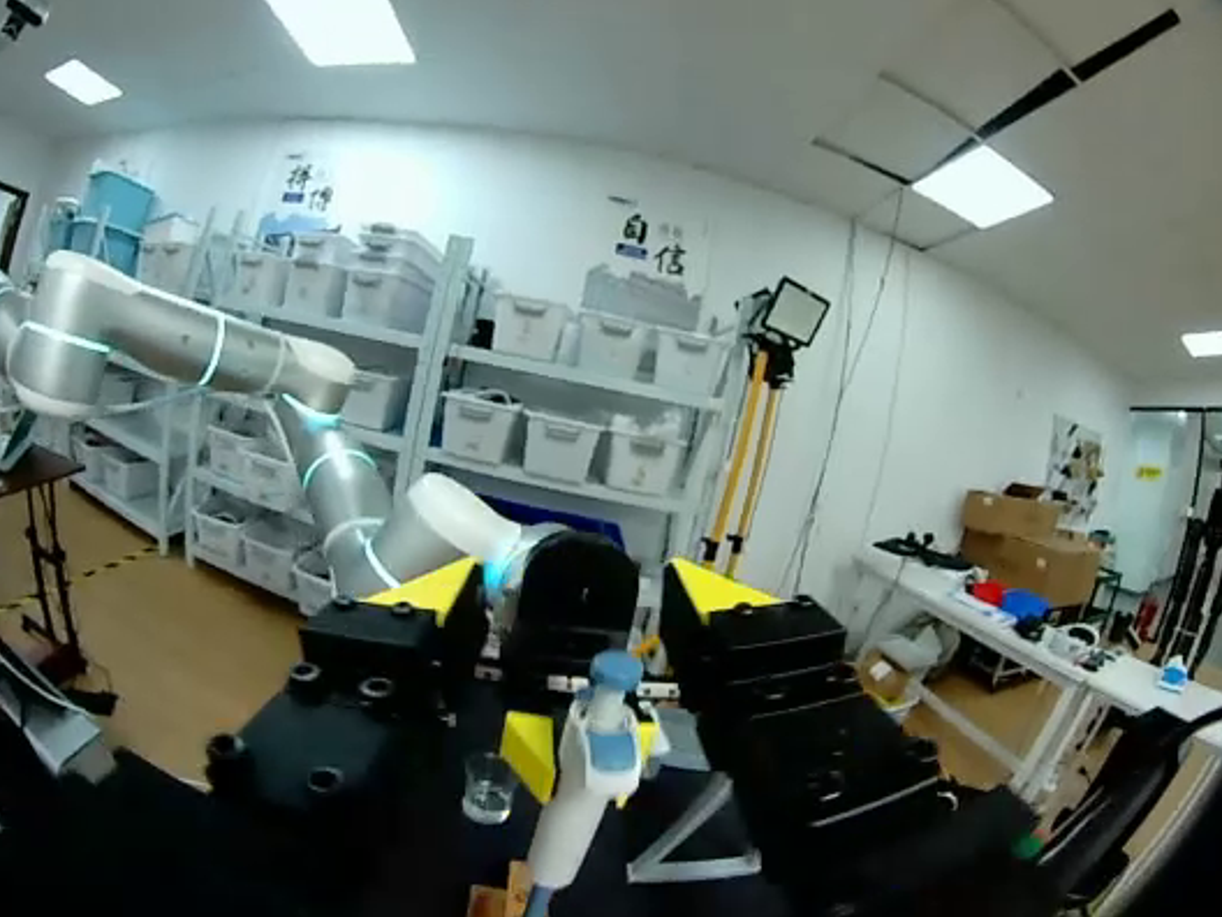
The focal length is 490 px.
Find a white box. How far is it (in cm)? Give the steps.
Location: (558, 443)
Endpoints: (527, 440), (592, 454)
Apparent size = sqrt((592 - 527)^2 + (454 - 440)^2) = 66 px
Real size ≈ 24.7 cm
Depth = focal length * real size / apparent size = 490 * 24.7 / 66 = 183.4 cm
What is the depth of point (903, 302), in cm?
247.9
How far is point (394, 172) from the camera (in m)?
2.397
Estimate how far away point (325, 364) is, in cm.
62.3
